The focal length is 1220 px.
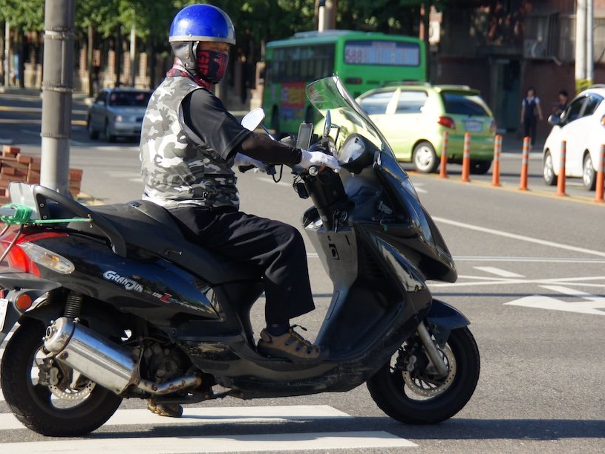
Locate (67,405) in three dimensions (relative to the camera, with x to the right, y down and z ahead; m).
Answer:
(-1.00, 0.76, 5.21)

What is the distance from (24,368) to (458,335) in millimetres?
2013

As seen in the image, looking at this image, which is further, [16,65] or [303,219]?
[16,65]

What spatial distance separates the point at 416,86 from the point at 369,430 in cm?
1964

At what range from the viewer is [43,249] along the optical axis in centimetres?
494

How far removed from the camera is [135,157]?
87.9ft

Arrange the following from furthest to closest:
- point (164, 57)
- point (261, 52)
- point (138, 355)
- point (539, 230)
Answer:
1. point (164, 57)
2. point (261, 52)
3. point (539, 230)
4. point (138, 355)

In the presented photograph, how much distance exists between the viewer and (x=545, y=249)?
13.2m

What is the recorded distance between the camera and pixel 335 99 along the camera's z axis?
595 centimetres

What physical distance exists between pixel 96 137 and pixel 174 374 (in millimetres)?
30409

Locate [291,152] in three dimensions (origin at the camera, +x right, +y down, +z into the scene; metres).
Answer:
(-0.05, -0.32, 5.20)

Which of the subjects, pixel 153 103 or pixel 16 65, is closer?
pixel 153 103

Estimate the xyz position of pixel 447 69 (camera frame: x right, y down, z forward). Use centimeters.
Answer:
(586, -637, 4931)

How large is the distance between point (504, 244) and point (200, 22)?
28.6 feet

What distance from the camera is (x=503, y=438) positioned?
5.63 metres

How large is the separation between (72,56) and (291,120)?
2445 cm

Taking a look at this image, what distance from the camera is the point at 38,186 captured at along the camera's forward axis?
16.1 feet

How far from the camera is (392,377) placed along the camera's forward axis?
5783mm

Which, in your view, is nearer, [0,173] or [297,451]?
[297,451]

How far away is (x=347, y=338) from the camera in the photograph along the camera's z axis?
5.66 m

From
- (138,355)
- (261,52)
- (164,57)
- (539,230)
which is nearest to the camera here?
(138,355)

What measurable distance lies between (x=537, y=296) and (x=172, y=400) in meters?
5.50

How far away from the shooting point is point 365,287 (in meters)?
5.76
